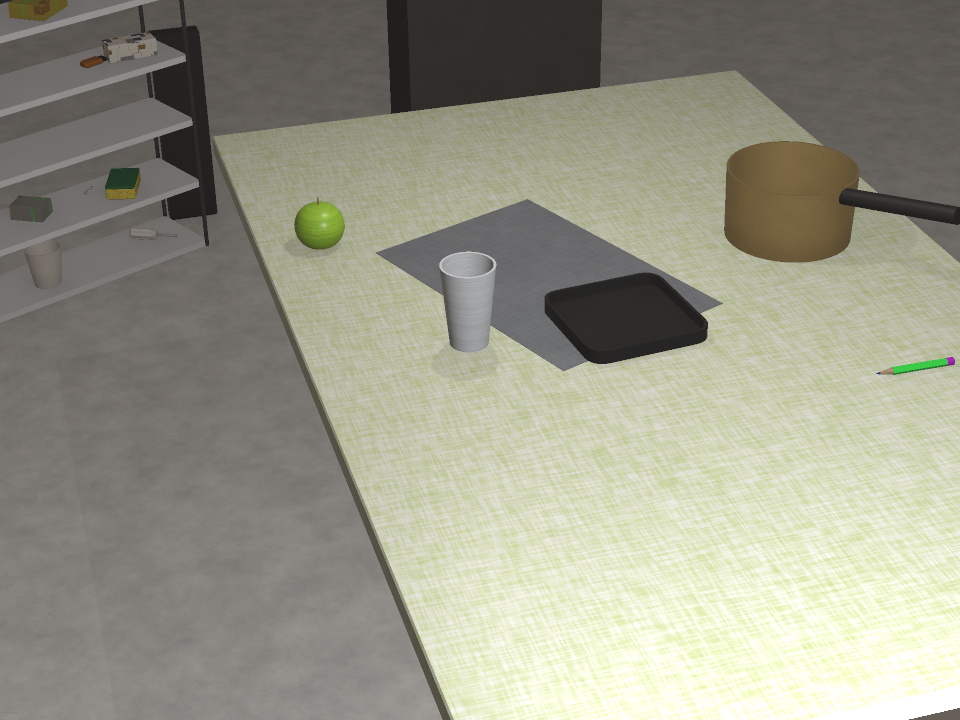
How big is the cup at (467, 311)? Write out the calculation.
Actual span ≈ 11.6 cm
Edge pixels: (467, 252), (467, 351)
Span in pixels = 351 - 252 = 99 px
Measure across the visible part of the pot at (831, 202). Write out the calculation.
Actual span ≈ 27.0 cm
Edge pixels: (725, 202), (933, 202)
Span in pixels = 933 - 725 = 208 px
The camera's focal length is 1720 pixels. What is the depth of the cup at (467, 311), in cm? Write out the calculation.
Depth = focal length × actual span / span in pixels = 1720 × 11.6 / 99 = 201.5 cm
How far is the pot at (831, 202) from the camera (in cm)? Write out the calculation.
Depth = focal length × actual span / span in pixels = 1720 × 27.0 / 208 = 223.3 cm
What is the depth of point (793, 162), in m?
2.304
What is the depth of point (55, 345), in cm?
324.3
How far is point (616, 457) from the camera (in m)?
1.826
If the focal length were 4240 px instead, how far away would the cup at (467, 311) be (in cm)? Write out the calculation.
Depth = focal length × actual span / span in pixels = 4240 × 11.6 / 99 = 496.8 cm
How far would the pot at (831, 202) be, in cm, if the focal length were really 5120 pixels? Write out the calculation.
Depth = focal length × actual span / span in pixels = 5120 × 27.0 / 208 = 664.6 cm
